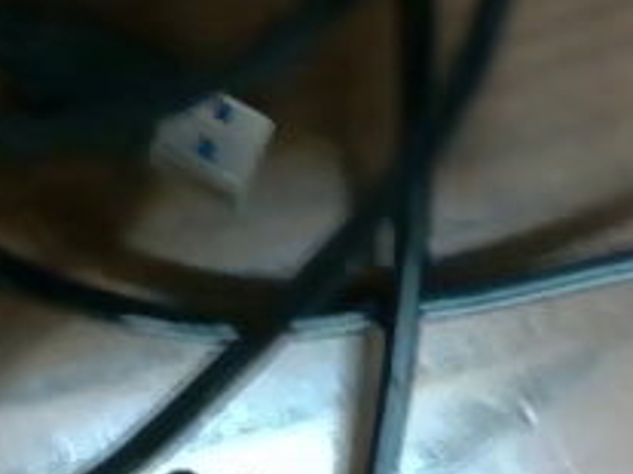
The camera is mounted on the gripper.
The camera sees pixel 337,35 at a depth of 130 mm.
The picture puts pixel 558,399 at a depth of 146 mm.
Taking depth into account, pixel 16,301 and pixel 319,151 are 43 mm apart.
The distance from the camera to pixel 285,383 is 140 mm.
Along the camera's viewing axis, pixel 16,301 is 133 mm out.
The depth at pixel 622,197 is 140 mm.
